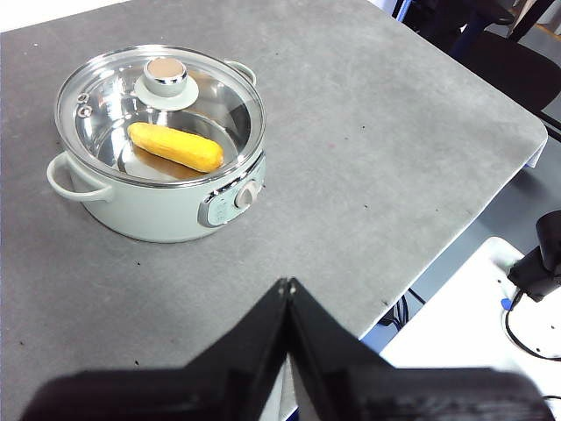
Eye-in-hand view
the large sage-green electric pot, width
a: 23 centimetres
b: 13 centimetres
Answer: a: 23 centimetres
how far between the large sage-green electric pot at (159, 206) and the small glossy yellow-orange corn cob at (176, 146)
a: 12 centimetres
b: 8 centimetres
Answer: a: 12 centimetres
